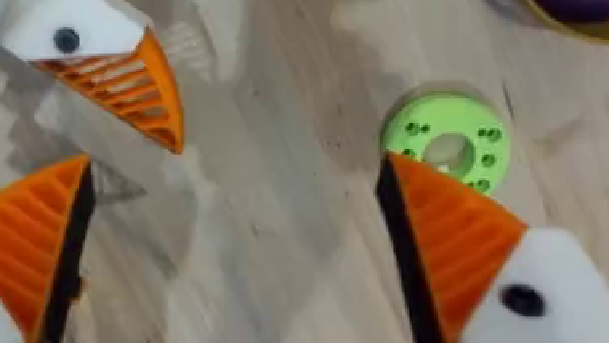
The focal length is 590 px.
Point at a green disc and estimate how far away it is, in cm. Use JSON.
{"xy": [446, 130], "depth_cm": 41.4}
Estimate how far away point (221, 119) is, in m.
0.438
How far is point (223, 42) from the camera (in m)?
0.421
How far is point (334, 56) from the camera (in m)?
0.422
